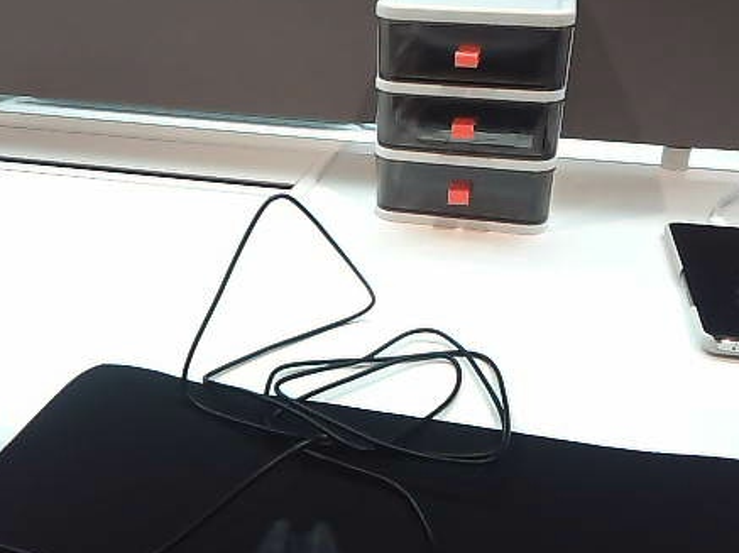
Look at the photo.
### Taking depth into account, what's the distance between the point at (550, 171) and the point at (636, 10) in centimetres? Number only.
18.6

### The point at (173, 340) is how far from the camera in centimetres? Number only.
43.6

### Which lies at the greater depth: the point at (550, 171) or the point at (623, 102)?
point at (623, 102)

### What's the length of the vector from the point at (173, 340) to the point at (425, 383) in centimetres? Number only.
14.6

